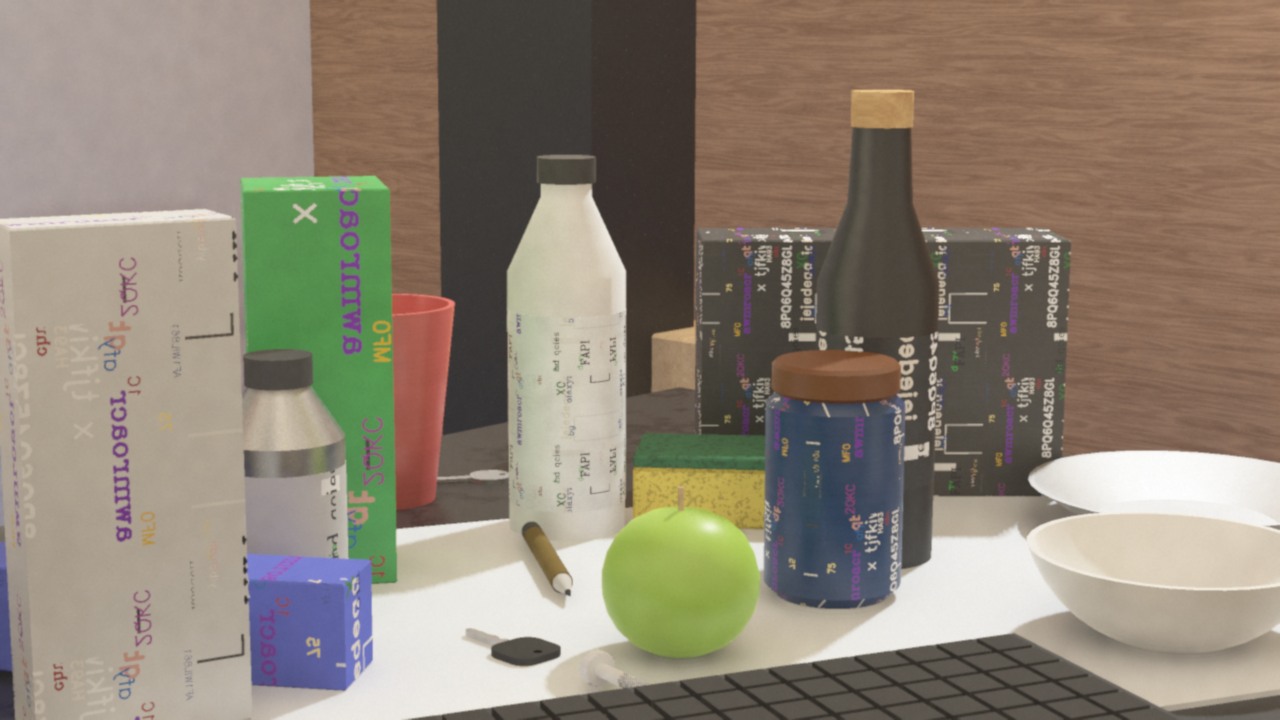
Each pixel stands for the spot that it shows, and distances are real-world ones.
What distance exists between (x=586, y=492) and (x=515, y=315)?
0.098 m

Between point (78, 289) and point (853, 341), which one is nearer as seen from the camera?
point (78, 289)

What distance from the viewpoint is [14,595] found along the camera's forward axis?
72.9cm

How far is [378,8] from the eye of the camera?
4607 mm

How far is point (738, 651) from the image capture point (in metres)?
0.840

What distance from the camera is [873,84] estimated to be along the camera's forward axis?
3755 mm

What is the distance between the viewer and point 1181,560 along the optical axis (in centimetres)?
91.1

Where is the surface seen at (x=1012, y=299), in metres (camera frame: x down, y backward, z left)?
(-0.033, -1.089, -0.206)

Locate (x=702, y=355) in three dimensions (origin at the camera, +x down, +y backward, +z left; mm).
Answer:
(-2, -1090, -35)

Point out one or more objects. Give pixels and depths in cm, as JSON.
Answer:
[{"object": "bowl", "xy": [1165, 563], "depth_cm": 91.2}, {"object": "bottle", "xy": [567, 363], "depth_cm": 99.8}]

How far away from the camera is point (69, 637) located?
2.352 feet

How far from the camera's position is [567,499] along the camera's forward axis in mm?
1010

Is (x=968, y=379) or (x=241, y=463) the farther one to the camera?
(x=968, y=379)

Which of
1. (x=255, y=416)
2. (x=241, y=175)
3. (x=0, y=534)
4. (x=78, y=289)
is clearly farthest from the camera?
(x=241, y=175)

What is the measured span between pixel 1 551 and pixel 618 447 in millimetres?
324

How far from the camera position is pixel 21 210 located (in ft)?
13.852

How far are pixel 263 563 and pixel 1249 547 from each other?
17.37 inches

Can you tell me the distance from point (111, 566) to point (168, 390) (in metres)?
0.068
